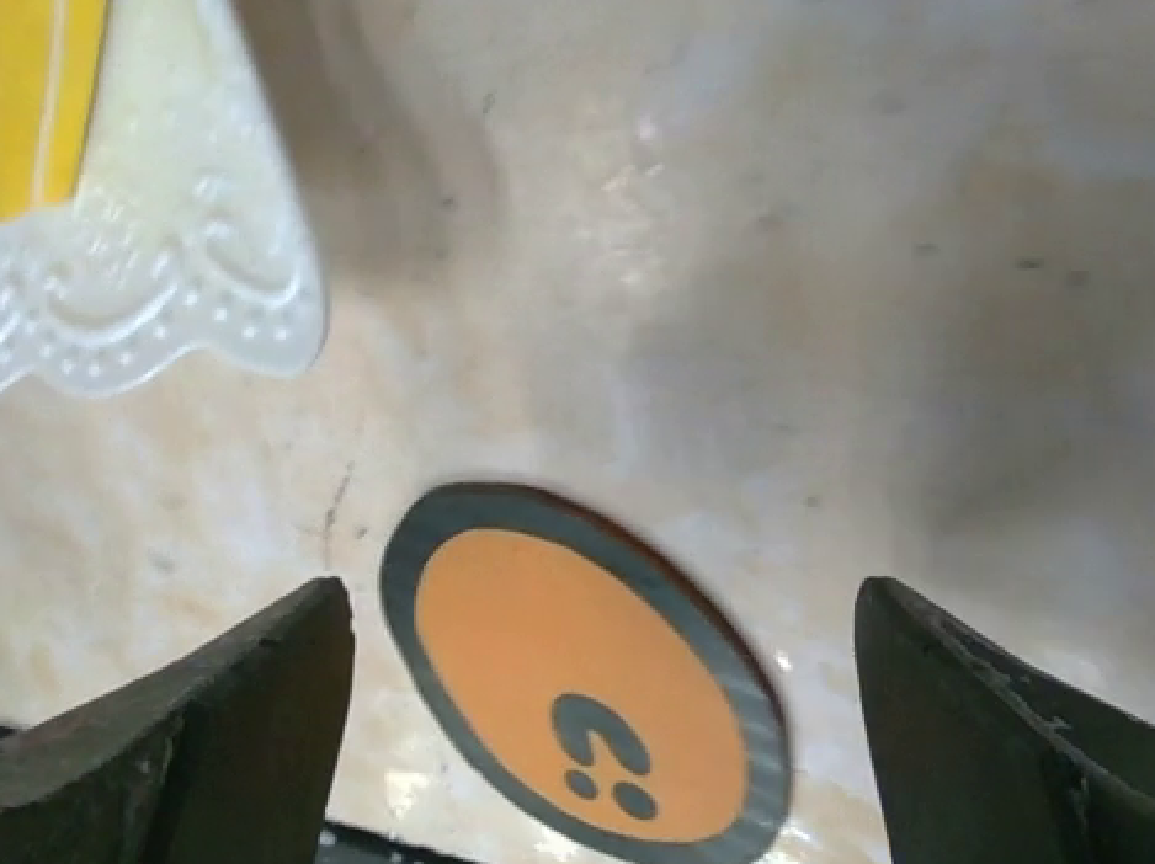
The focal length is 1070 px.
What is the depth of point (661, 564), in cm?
18.0
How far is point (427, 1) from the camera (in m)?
0.15
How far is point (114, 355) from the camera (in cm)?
19.2
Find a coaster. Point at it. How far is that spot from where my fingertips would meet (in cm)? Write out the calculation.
Where the fingertips would meet: at (602, 592), depth ~ 14.9 cm
Coaster: at (584, 673), depth ~ 20.2 cm
Forward = object depth - fingertip depth = 20.2 - 14.9 = 5.3 cm
Right of the fingertips ~ -0.5 cm
Down from the fingertips ~ 2.3 cm
Distance = sqrt(forward**2 + right**2 + down**2) = sqrt(5.3**2 + (-0.5)**2 + 2.3**2) = 5.8 cm
